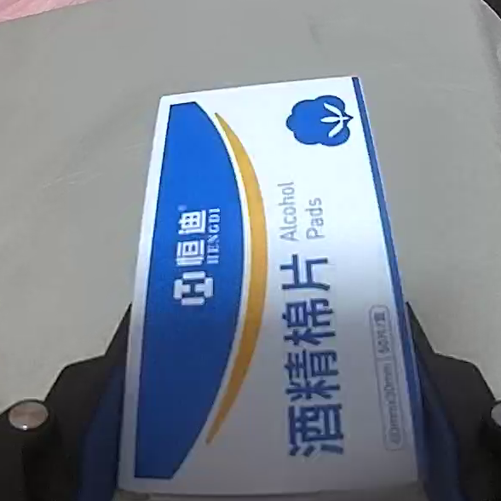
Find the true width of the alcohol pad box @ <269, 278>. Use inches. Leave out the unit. 2.1
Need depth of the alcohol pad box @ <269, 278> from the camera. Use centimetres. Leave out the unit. 10.3
